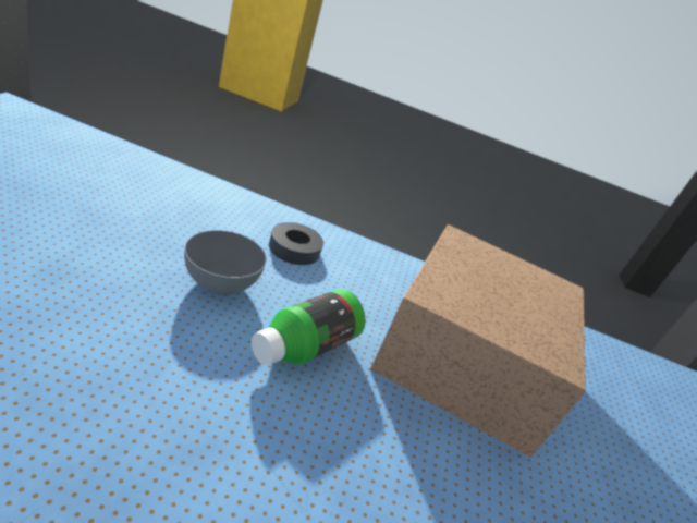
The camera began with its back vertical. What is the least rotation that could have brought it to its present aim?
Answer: 32 degrees.
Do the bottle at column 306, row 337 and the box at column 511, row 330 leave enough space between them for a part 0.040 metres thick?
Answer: Nope.
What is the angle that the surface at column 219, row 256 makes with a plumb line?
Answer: 39 degrees.
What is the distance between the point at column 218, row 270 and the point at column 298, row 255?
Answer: 0.100 metres.
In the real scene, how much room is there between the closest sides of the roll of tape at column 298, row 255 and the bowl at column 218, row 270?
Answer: 0.053 metres.
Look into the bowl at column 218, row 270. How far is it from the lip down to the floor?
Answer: 0.035 metres.
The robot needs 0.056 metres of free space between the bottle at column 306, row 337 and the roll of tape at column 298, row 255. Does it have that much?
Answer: Yep.
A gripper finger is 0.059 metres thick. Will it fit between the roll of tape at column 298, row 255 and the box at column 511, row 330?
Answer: Yep.
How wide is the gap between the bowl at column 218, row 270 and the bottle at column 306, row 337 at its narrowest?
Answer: 0.049 metres.
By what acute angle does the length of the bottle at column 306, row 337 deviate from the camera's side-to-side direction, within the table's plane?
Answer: 45 degrees.
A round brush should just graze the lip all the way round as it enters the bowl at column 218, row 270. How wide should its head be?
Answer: 0.079 metres.
